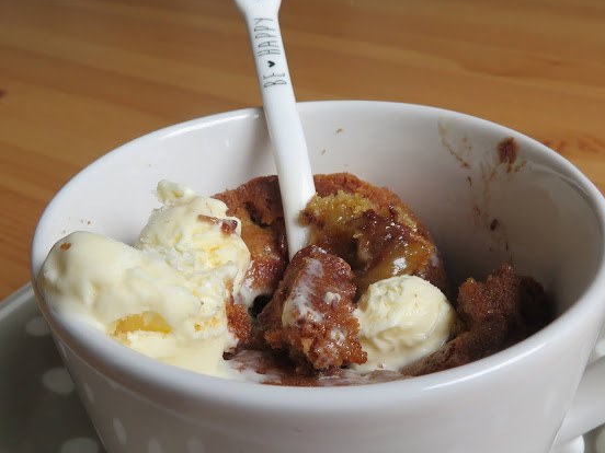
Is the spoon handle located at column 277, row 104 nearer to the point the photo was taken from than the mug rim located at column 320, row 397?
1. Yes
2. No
2
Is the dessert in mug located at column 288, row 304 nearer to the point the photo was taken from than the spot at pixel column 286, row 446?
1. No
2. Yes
1
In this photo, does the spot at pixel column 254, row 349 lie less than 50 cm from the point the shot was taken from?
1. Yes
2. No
1
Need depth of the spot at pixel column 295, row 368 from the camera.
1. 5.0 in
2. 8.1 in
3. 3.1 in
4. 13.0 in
2
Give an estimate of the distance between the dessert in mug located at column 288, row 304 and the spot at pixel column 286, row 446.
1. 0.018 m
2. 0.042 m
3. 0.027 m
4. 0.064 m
2
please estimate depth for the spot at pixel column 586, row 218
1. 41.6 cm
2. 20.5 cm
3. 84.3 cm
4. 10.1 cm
2
